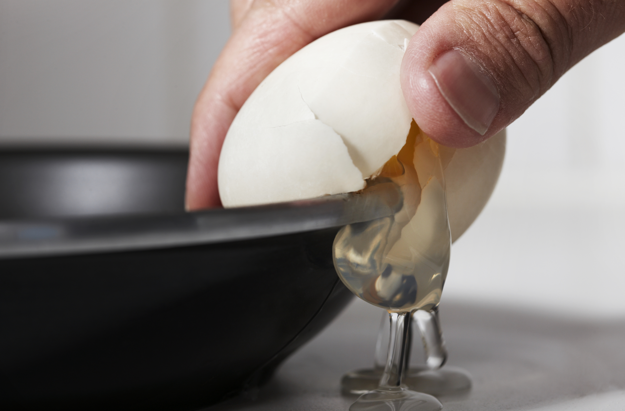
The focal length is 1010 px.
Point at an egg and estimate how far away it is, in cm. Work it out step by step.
Pixel: (340, 127)
Edges: (232, 122), (502, 135)
Span in pixels = √((502 − 232)² + (135 − 122)²) = 270 px
True span ≈ 5.4 cm
Distance from the camera = focal length × true span / span in pixels = 1010 × 5.4 / 270 = 20.2 cm
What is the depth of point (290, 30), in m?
0.263
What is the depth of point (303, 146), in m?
0.196
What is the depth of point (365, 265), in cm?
19.3
